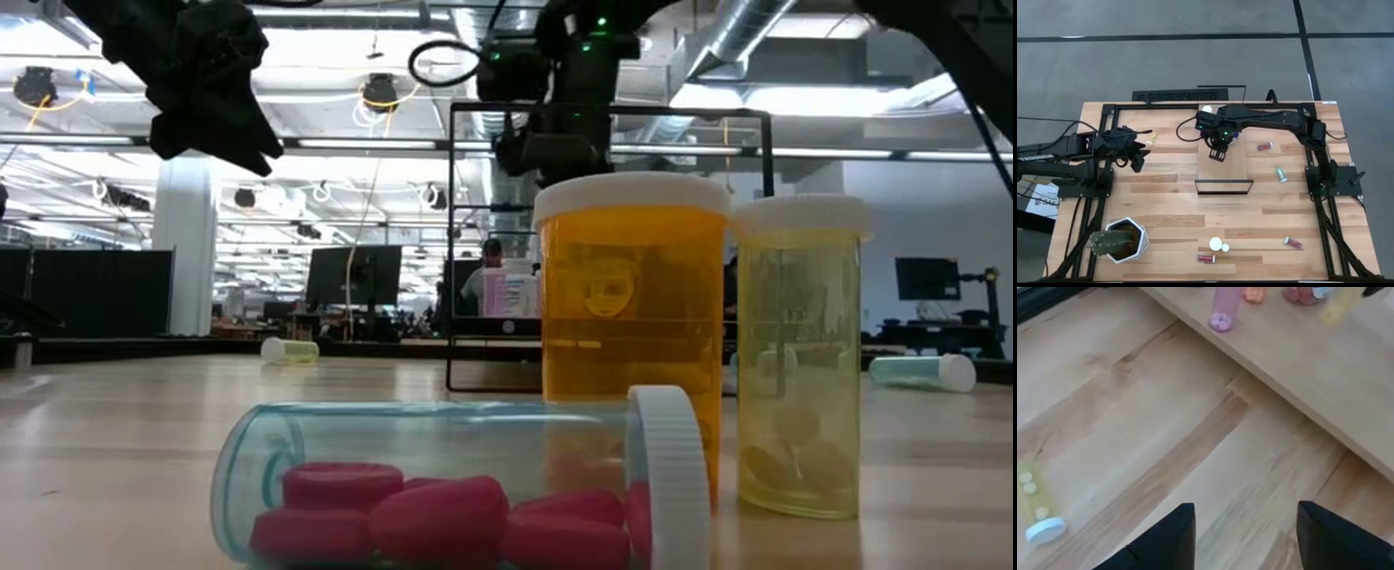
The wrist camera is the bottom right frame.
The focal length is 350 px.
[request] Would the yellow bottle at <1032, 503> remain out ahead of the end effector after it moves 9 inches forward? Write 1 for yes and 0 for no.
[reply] 0
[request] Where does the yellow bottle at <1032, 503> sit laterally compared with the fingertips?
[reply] Left 5.9 inches.
